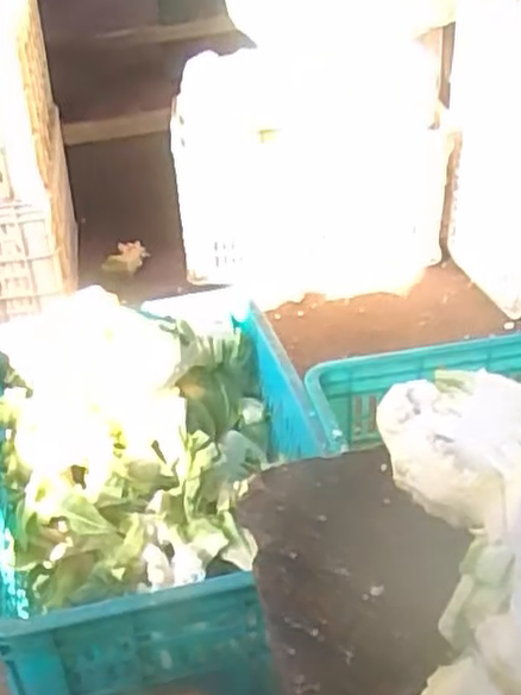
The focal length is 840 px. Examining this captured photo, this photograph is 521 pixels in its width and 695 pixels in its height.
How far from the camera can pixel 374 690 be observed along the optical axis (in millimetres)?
498

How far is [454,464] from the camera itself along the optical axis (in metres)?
0.555

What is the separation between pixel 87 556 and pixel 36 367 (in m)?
0.284

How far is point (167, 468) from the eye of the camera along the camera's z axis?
0.938 metres

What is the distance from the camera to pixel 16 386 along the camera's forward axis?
102.2cm

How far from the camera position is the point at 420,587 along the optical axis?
22.32 inches

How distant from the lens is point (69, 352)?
3.497 ft

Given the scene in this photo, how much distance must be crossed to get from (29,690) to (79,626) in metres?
0.085

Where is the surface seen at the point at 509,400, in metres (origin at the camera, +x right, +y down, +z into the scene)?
(0.181, 0.042, 0.621)

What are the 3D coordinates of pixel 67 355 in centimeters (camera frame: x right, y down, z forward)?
(-24.3, 1.4, 106.2)

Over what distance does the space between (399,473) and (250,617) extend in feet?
0.702

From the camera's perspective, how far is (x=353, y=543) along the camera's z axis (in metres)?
0.608

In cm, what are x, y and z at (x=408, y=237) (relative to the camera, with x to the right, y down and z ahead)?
(30.3, -21.4, 180.4)

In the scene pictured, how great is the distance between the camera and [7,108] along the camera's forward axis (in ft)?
4.698

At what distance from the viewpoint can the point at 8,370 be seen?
105.5cm
